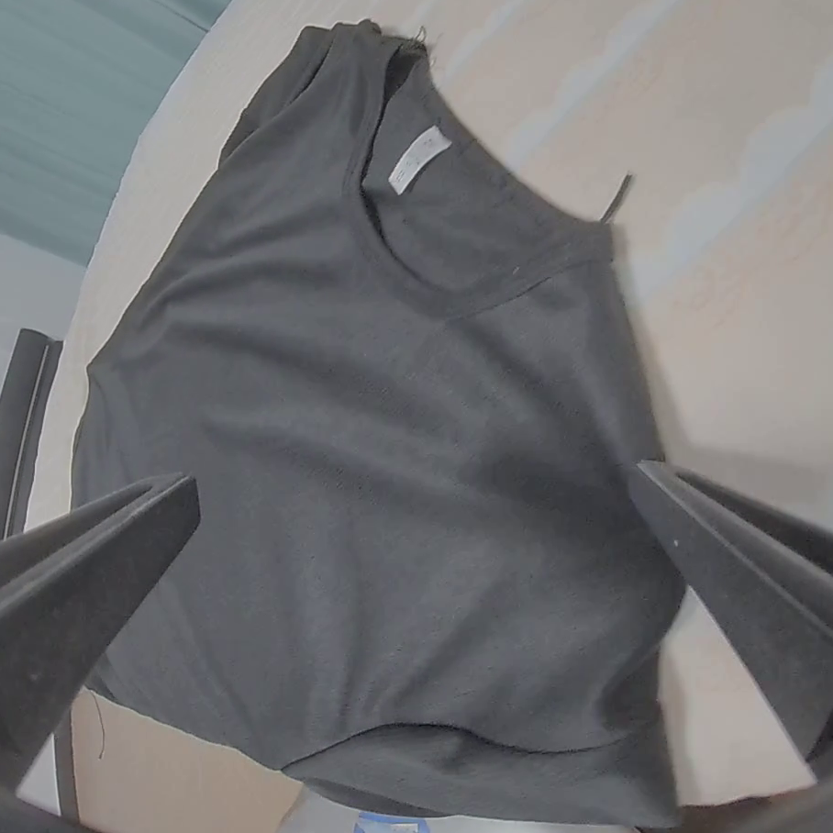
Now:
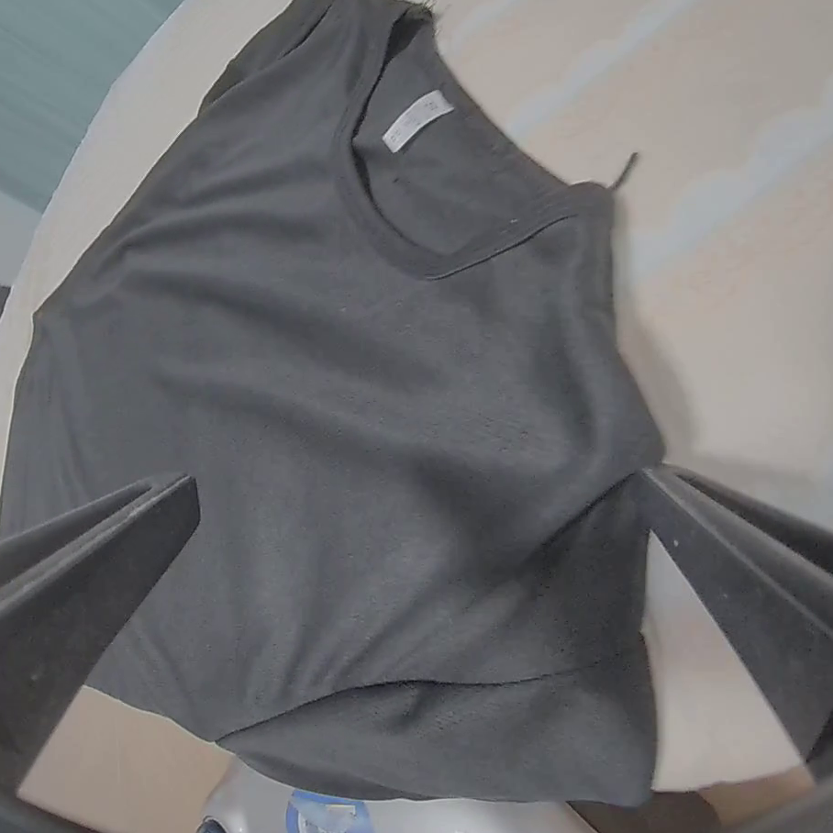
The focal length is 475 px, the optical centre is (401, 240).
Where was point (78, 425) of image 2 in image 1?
[136, 475]
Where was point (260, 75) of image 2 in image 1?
[271, 124]
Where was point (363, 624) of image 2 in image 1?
[403, 652]
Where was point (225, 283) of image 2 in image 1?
[257, 331]
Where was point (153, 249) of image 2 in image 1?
[190, 301]
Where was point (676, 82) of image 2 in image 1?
[662, 94]
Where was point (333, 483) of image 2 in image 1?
[368, 520]
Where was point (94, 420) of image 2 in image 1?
[150, 470]
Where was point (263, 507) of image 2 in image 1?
[308, 546]
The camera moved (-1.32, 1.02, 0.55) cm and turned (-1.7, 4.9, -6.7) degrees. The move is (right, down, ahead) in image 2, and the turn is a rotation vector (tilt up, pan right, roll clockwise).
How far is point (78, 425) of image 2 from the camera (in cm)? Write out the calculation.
Match in image 1: (136, 475)
Lens distortion: too large to triangulate
Depth by eye ≈ 31.3 cm
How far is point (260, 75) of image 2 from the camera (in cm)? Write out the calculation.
Match in image 1: (271, 124)
Lens distortion: too large to triangulate
Depth by eye ≈ 33.8 cm
